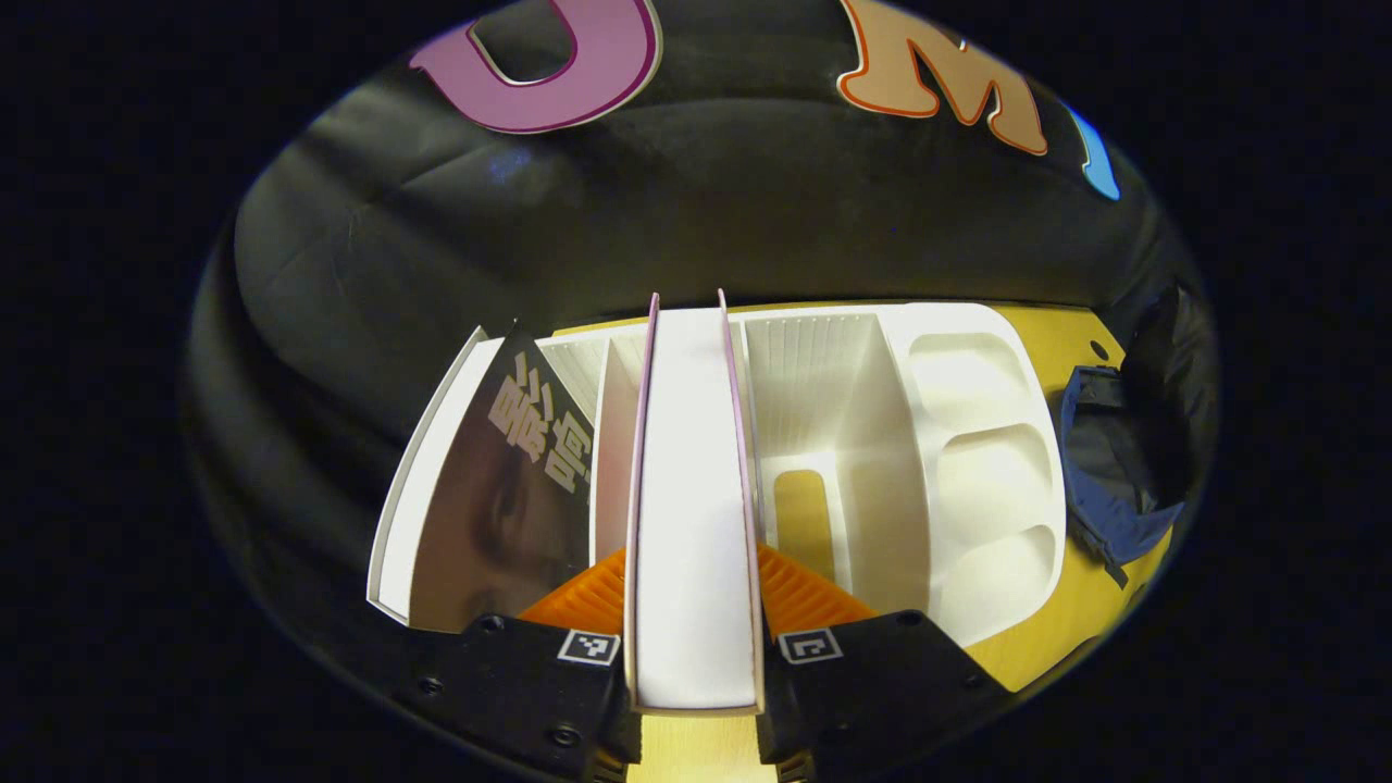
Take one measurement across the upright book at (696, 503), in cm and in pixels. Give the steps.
True size: about 4.3 cm
Edges: (630, 503), (755, 503)
Apparent size = 755 - 630 = 125 px
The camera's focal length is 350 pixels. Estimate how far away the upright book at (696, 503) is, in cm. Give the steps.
Distance from the camera = focal length * true size / apparent size = 350 * 4.3 / 125 = 12.0 cm
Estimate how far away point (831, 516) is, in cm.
26.0
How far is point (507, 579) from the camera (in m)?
0.10
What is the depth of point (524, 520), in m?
0.12
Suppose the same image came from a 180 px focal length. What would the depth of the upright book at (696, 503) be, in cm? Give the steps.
Distance from the camera = focal length * true size / apparent size = 180 * 4.3 / 125 = 6.2 cm
